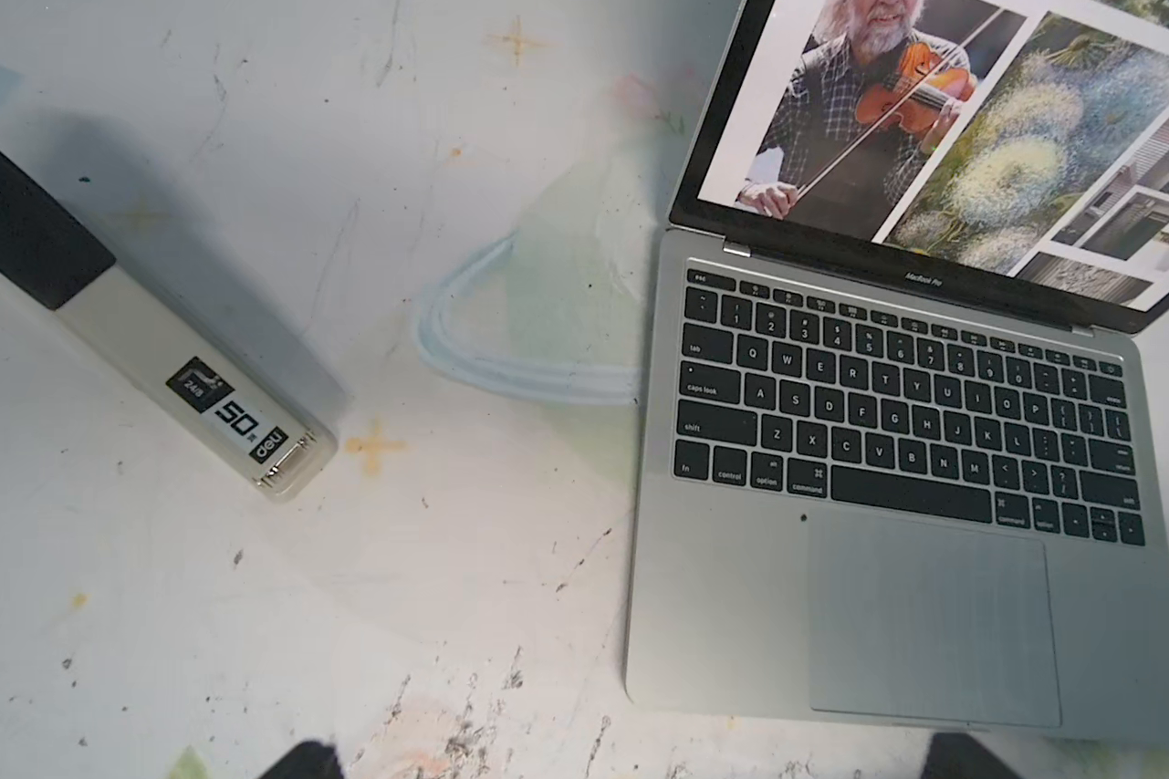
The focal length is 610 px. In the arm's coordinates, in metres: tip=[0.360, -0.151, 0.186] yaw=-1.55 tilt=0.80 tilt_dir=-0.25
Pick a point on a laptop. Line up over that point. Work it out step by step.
Laptop: pixel (1081, 31)
Spot straight below the gripper: (519, 655)
Gap right in the image ≈ 0.191 m
Gap up in the image ≈ 0.219 m
Image right, in the arm's axes = (cos(yaw), sin(yaw)) = (cos(-1.55), sin(-1.55)) = (0.021, -1.000)
Image up, in the arm's axes = (-sin(yaw), cos(yaw)) = (1.000, 0.021)
Move = gap right × image right + gap up × image up = 0.191 × (0.021, -1.000) + 0.219 × (1.000, 0.021) = (0.223, -0.186) m
New position = tip + move = (0.360, -0.151) + (0.223, -0.186) = (0.583, -0.337) m
Length of the move = √(0.223² + (-0.186)²) = 0.290 m
Lined up before the move (within 0.02 m)? 0.290 ≥ 0.02, so no
